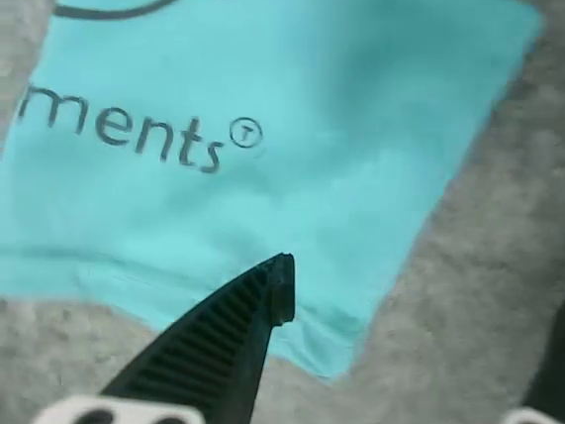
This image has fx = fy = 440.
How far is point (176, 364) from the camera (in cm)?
8.6
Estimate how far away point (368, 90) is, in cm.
16.8
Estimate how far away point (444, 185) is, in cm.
18.1
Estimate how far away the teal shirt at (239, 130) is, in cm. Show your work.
Physical span: about 16.7 cm
Endpoints: (30, 78), (447, 183)
Span in pixels = sqrt((447 - 30)^2 + (183 - 78)^2) = 430 px
Depth = focal length * physical span / span in pixels = 440 * 16.7 / 430 = 17.1 cm
